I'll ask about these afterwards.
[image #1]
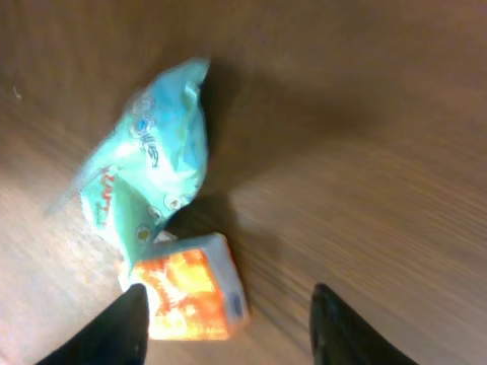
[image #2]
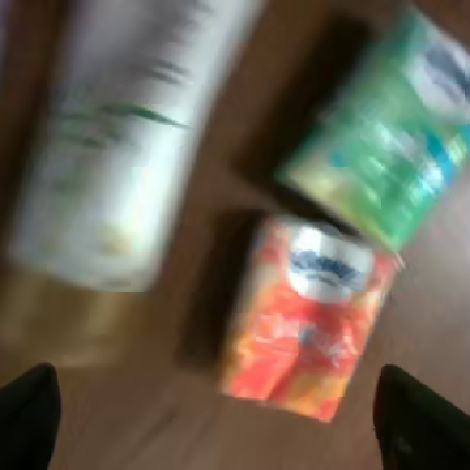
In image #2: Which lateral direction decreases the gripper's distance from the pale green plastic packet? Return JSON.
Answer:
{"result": "right"}
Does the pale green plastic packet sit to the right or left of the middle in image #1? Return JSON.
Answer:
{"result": "left"}
